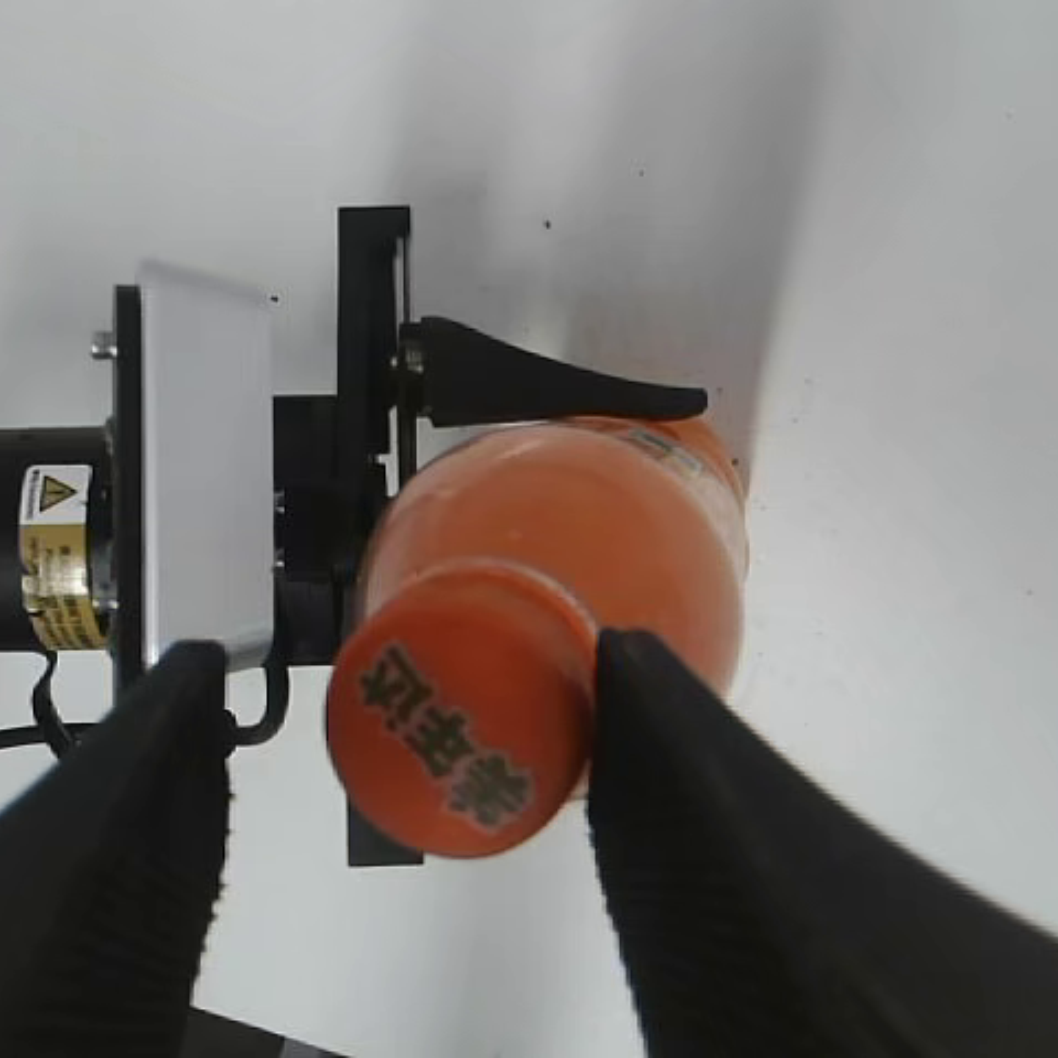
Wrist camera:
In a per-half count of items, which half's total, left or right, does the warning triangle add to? left
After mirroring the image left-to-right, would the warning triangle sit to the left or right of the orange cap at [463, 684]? right
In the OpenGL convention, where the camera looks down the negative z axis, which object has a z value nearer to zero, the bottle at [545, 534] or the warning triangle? the bottle
